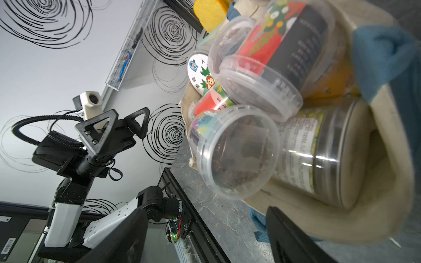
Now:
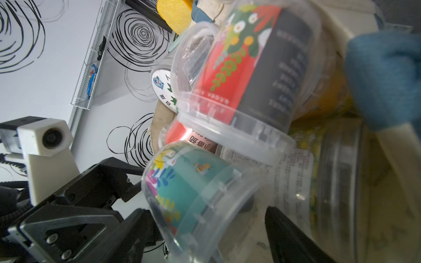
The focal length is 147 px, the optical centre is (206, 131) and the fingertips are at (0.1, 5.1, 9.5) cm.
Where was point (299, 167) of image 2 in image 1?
[305, 129]
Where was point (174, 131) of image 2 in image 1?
[204, 104]
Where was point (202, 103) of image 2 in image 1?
[241, 62]
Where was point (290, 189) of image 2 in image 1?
[296, 146]
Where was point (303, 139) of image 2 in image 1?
[312, 112]
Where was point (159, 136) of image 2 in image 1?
[189, 109]
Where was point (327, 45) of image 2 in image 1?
[339, 38]
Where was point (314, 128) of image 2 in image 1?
[322, 106]
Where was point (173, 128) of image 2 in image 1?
[202, 101]
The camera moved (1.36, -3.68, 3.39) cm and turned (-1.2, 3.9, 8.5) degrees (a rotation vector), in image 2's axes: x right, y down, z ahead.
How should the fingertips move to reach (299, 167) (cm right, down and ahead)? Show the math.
In image 1: (305, 129)
Lens distortion: small
Corrected for the turn = (305, 129) rotated by (1.2, -3.9, -8.5) degrees = (290, 113)
Shift in y = 113 - 167 = -54 px
Pixels from centre = 113 - 131 = -18 px
Depth = (focal length * move down - pixels from centre * move ahead) / shift = (147 * (-3.68) - (-18) * 3.39) / (-54) = (-540.96 - (-61.02)) / (-54) = -479.94 / (-54) = 8.9 cm
Right of the camera ~ 5.6 cm
Down from the camera ~ 2.0 cm
From the fingertips = (right, down, depth) - fingertips = (5.6, 2.0, 8.9) - (0.1, 5.1, 9.5) = (5.5, -3.1, -0.6) cm
Would closing now pinch that exact spot? no
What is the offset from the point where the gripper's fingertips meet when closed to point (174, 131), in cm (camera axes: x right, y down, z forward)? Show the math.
In image 1: (204, 104)
Lens distortion: small, but non-square pixels can throw off triangulation
Estimated depth ~ 15.9 cm
Right of the camera = (x - centre x) * depth / focal length = (174 - 206) * 15.9 / 147 = -3.5 cm
Down from the camera = (y - centre y) * depth / focal length = (131 - 131) * 15.9 / 147 = 0.0 cm
From the fingertips = (right, down, depth) - fingertips = (-3.5, 0.0, 15.9) - (0.1, 5.1, 9.5) = (-3.6, -5.1, 6.4) cm
Would closing now pinch that exact spot? no
